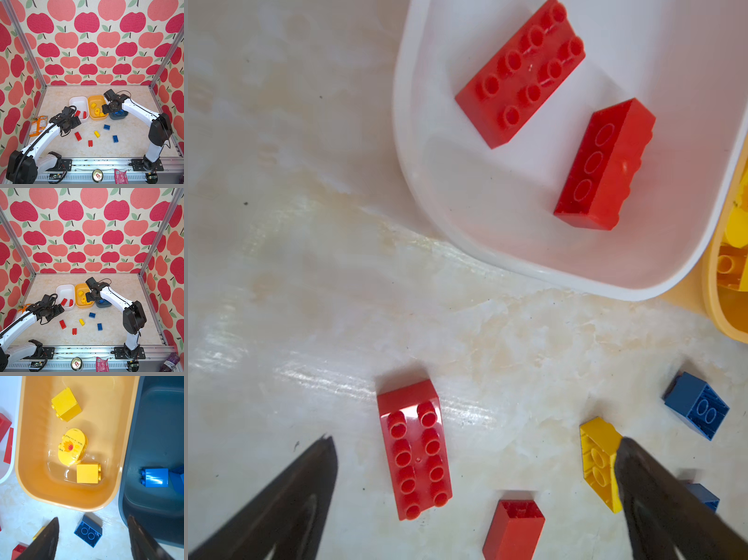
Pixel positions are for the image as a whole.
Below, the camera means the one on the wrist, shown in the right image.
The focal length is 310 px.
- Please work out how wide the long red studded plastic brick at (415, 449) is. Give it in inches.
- ~1.2in
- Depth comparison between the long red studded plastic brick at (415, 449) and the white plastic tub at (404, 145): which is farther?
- The long red studded plastic brick
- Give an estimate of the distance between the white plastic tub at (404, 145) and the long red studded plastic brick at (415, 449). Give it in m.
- ~0.148m
